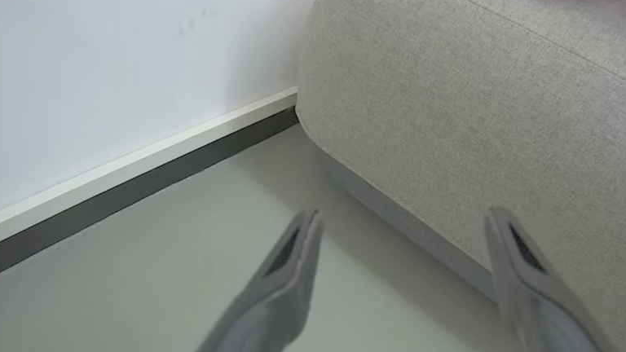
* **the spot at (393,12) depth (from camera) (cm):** 35.2
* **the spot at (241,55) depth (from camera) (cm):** 53.8
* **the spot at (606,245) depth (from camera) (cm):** 27.9
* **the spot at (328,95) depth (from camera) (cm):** 44.0
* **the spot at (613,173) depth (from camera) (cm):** 26.0
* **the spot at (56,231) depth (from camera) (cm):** 48.5
